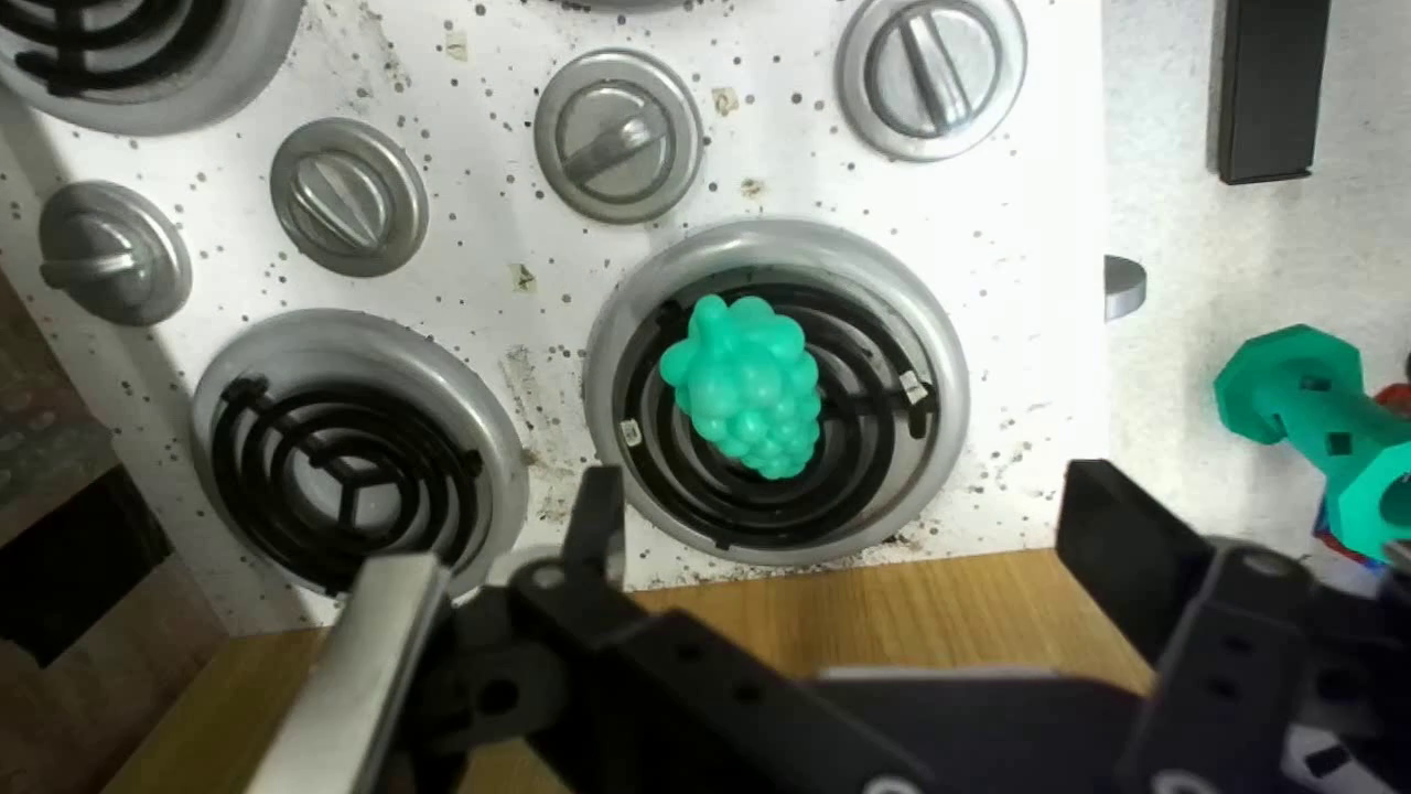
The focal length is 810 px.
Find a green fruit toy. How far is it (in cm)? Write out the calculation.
Location: (749, 385)
Endpoints: (711, 446), (794, 320)
Apparent size = sqrt((794 - 711)^2 + (446 - 320)^2) = 151 px
Actual size: about 4.4 cm
Depth = focal length * actual size / apparent size = 810 * 4.4 / 151 = 23.6 cm
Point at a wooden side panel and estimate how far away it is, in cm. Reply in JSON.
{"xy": [904, 596], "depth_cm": 30.2}
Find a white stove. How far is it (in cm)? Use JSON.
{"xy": [474, 255], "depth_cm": 28.1}
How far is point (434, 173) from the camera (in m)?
0.269
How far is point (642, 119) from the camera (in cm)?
24.2
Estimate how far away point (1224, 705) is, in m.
0.077
